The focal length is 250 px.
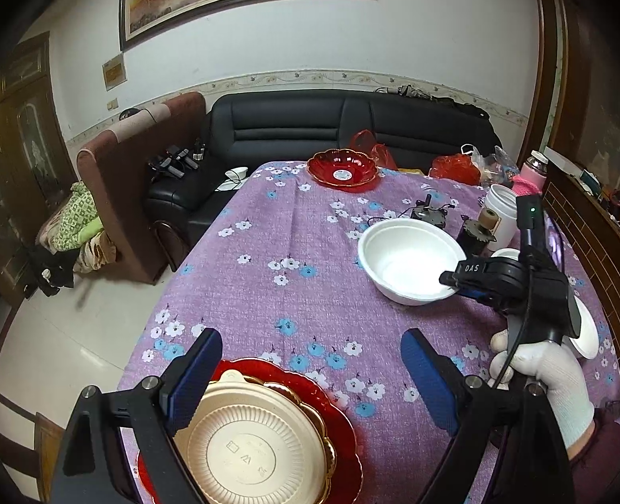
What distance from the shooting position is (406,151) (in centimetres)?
122.3

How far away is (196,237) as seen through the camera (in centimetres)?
112.5

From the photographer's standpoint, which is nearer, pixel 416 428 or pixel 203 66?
pixel 416 428

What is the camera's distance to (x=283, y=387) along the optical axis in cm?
19.4

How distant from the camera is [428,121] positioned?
1.142m

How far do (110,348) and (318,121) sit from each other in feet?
5.734

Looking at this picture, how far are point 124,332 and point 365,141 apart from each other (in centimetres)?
154.3

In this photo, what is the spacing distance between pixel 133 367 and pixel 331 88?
1.637 metres

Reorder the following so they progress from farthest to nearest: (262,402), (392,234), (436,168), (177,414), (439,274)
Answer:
(436,168) → (392,234) → (439,274) → (262,402) → (177,414)

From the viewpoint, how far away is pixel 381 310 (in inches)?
11.76

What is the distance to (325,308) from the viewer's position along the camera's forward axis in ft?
0.991

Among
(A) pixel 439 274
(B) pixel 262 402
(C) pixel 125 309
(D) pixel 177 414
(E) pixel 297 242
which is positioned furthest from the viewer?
(C) pixel 125 309

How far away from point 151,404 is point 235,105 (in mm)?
1579

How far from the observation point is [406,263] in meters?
0.338

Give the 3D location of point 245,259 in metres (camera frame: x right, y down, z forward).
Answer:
(-0.097, 0.011, 0.363)

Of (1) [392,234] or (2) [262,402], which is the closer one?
(2) [262,402]

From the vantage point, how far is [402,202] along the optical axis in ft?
1.566

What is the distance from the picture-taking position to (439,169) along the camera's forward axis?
1.013 metres

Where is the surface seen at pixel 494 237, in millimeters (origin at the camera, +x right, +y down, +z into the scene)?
(306, -28, 322)

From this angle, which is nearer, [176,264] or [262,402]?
[262,402]

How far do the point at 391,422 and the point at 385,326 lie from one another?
0.391ft

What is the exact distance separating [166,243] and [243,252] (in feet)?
3.629

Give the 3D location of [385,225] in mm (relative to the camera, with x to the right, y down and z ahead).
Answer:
(107, -38, 339)
